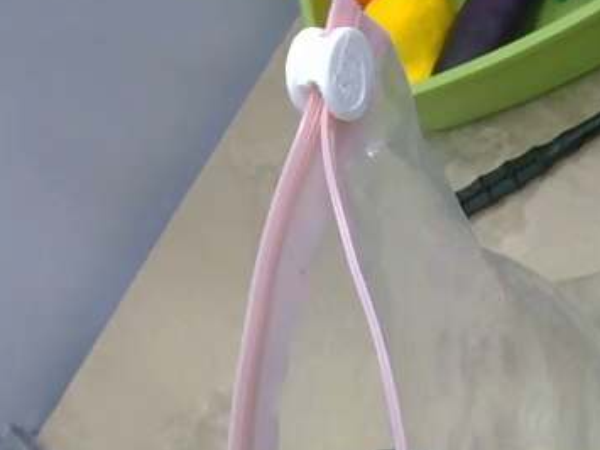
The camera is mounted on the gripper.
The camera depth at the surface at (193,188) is 67.1 centimetres.
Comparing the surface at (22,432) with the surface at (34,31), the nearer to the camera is the surface at (34,31).
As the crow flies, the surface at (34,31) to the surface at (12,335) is 24.8 centimetres.
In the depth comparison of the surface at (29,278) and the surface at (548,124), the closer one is the surface at (548,124).
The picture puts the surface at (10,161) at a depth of 60.4 centimetres.
